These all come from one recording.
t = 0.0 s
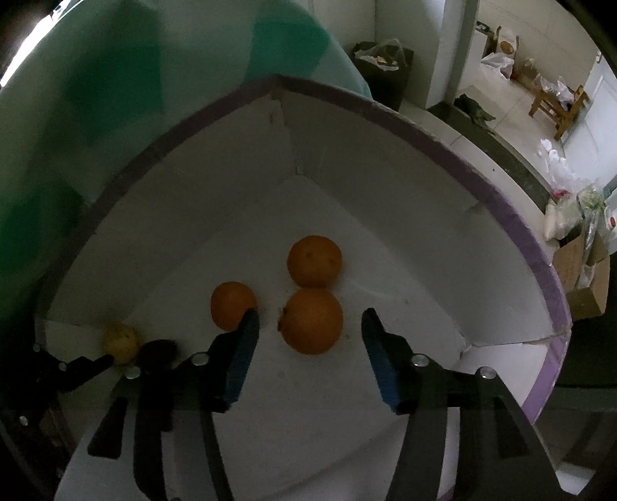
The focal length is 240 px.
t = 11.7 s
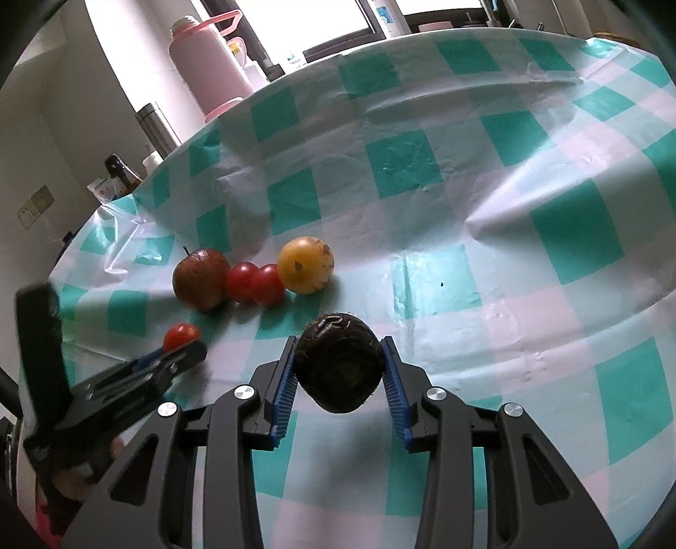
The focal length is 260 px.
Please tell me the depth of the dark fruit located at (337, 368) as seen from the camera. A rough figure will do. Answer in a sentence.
The dark fruit located at (337, 368) lies at roughly 0.10 m from the camera.
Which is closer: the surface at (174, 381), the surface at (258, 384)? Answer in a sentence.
Of the two, the surface at (174, 381) and the surface at (258, 384), the one nearest the camera is the surface at (258, 384).
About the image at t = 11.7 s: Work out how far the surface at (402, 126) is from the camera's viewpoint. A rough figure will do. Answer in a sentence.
Along the camera's viewing axis, the surface at (402, 126) is 0.20 m out.
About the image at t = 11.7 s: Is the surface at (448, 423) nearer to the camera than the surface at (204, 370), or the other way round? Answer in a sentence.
In the depth comparison of the surface at (204, 370) and the surface at (448, 423), the closer one is the surface at (448, 423).
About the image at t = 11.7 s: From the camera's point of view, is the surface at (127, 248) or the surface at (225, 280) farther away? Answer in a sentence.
Comparing how far the surface at (225, 280) and the surface at (127, 248) are from the camera, the farther is the surface at (127, 248).
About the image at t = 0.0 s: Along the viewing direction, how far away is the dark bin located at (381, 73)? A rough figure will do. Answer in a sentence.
The dark bin located at (381, 73) appears at a camera distance of 0.64 m.
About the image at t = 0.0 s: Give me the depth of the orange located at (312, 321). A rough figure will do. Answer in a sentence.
The orange located at (312, 321) sits 0.15 m from the camera.
